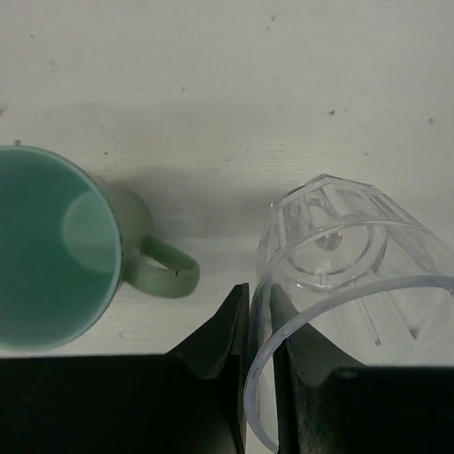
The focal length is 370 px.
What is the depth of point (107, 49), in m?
0.289
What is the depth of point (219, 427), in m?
0.064
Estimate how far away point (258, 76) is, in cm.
28.9
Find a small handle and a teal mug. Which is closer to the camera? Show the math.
Small handle: at (176, 281), depth ≈ 21.1 cm
Teal mug: at (50, 236), depth ≈ 27.6 cm
Depths: 21.1 < 27.6
Closer: small handle
